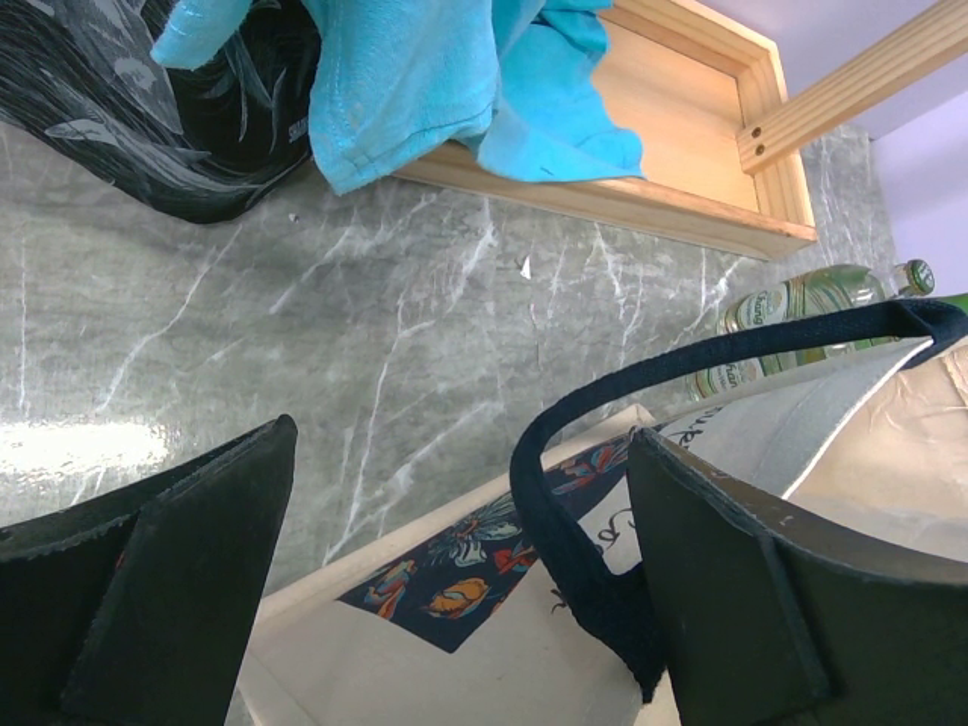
The black strap handle @ 610,604: nearer than 2.6 cm to the end effector's fingertips? (yes/no) No
